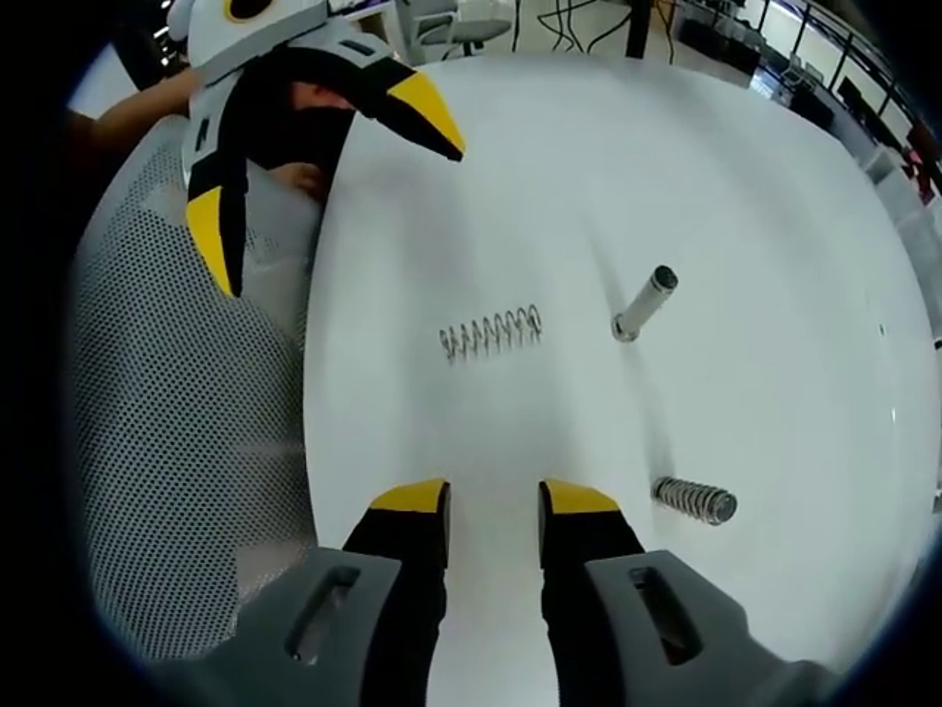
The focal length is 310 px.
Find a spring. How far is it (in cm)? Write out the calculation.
Location: (498, 330)
Edges: (441, 345), (540, 320)
Size in the image = √((540 − 441)² + (345 − 320)²) = 102 px
Physical size ≈ 5.5 cm
Distance = focal length × physical size / size in the image = 310 × 5.5 / 102 = 16.7 cm
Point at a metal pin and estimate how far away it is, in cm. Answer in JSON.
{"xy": [658, 287], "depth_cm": 10.7}
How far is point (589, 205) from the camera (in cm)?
18.8
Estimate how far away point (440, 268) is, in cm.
18.3
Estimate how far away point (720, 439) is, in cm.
13.4
